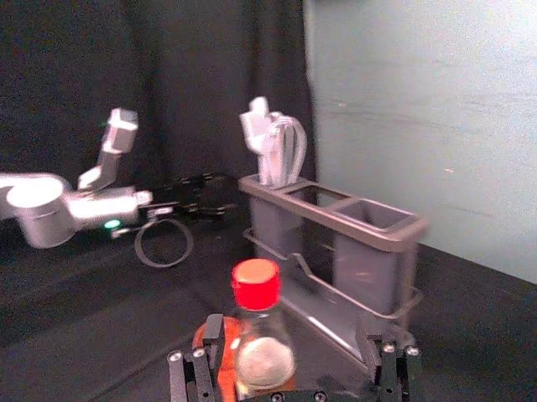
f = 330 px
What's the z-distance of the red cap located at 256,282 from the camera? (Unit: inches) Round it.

8 in.

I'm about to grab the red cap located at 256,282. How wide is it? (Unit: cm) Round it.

3 cm.

